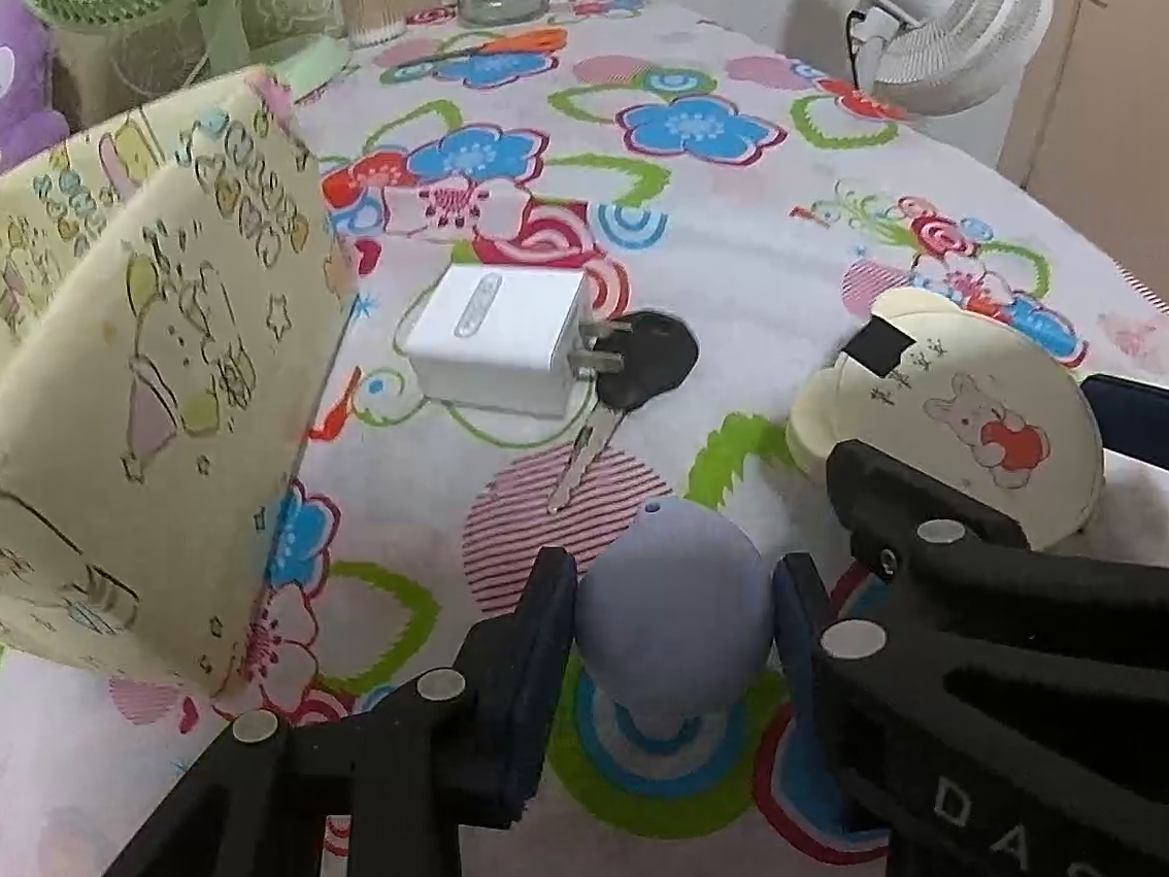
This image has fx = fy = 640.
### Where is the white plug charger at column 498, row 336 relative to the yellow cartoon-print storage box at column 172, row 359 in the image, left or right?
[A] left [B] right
[B]

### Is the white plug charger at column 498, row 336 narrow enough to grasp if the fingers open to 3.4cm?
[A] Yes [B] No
[B]

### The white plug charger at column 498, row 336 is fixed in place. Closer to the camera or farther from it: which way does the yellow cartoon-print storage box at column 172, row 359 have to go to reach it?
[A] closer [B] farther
[B]

